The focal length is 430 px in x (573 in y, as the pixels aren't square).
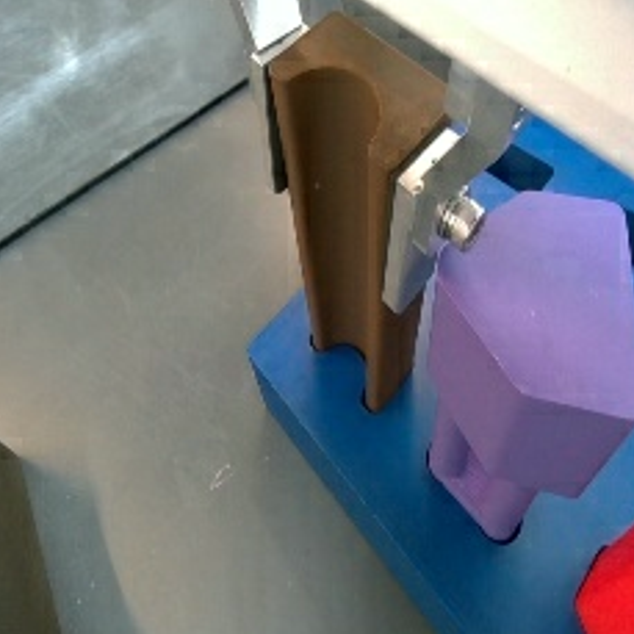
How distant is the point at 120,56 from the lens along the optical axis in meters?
0.404

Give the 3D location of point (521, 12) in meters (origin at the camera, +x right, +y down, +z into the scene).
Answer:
(0.033, -0.037, 0.068)

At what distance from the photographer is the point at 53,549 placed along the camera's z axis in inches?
10.01

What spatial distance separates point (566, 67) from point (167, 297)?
305 millimetres

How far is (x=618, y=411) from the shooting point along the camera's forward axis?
0.095 metres

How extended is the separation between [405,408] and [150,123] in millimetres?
335

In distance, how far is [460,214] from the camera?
4.11 inches

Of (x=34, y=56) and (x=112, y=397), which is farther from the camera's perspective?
(x=34, y=56)

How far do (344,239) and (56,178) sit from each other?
33.8cm

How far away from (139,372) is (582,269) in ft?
0.899

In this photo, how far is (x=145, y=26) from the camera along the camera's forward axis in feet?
1.347

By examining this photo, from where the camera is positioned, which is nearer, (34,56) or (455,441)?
(455,441)

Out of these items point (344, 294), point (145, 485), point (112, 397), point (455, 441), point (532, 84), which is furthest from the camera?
point (112, 397)

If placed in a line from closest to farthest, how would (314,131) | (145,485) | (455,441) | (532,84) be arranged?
(532,84), (314,131), (455,441), (145,485)

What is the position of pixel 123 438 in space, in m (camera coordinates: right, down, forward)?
(-0.125, 0.059, 0.281)

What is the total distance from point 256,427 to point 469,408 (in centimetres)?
17.0

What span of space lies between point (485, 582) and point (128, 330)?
0.263m

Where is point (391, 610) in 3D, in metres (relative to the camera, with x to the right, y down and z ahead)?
(0.037, 0.110, 0.216)

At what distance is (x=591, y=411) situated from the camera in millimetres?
96

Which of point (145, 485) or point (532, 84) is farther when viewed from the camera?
point (145, 485)

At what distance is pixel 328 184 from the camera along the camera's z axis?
0.153 metres

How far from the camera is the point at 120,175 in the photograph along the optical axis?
40.5 cm

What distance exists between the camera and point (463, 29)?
3.00 inches
